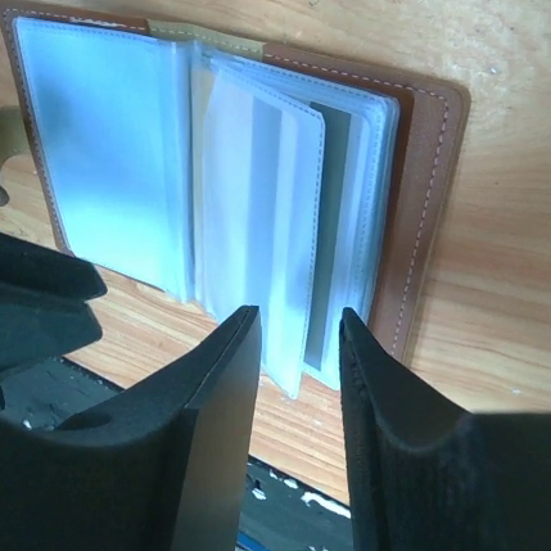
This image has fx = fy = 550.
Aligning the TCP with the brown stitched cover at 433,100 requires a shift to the right.
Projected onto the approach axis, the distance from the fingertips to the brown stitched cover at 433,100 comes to 3.4 cm.
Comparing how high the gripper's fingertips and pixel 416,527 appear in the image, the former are higher.
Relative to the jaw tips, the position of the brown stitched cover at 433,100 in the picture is higher.
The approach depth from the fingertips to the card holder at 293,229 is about 2.5 cm.
